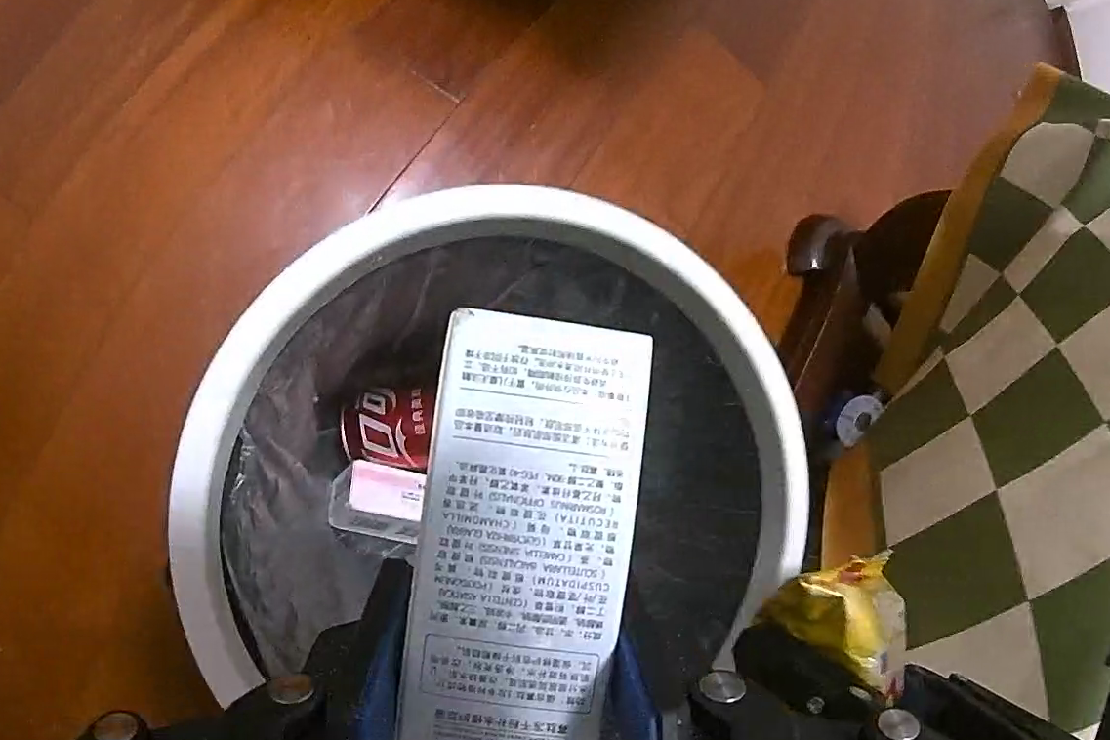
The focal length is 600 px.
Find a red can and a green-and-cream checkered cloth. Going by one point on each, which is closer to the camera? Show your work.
Red can: pixel (386, 427), depth: about 38.0 cm
Green-and-cream checkered cloth: pixel (998, 511), depth: about 23.6 cm
Comparison: 23.6 < 38.0
Closer: green-and-cream checkered cloth
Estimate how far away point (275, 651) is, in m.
0.195
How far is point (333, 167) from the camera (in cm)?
43.6
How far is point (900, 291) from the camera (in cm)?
47.9
